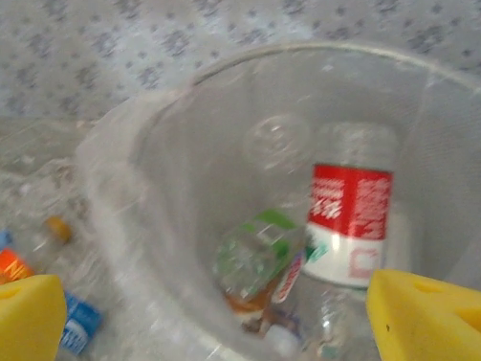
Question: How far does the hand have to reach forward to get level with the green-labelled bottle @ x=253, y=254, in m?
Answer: 0.203m

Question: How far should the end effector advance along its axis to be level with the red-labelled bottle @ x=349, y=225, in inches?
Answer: 6.3in

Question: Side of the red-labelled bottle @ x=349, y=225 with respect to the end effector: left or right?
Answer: right

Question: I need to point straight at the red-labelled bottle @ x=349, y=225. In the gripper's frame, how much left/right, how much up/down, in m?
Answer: right: 0.104m, then down: 0.100m

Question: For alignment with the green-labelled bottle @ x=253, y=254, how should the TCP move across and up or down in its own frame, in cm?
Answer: right: 3.9cm, then down: 16.5cm

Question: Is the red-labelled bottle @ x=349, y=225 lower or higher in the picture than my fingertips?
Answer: higher

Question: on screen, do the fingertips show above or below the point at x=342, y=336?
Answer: above

